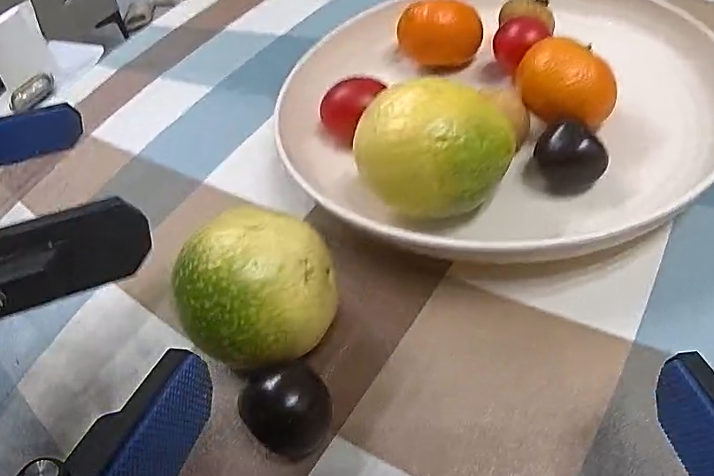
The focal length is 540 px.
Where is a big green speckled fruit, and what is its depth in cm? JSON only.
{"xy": [254, 277], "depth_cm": 13.9}
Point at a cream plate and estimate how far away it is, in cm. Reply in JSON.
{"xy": [676, 129], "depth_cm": 21.6}
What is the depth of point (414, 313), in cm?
17.6
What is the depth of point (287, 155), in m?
0.204
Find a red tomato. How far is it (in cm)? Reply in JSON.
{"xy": [347, 102], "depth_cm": 22.5}
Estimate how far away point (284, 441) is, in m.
0.131
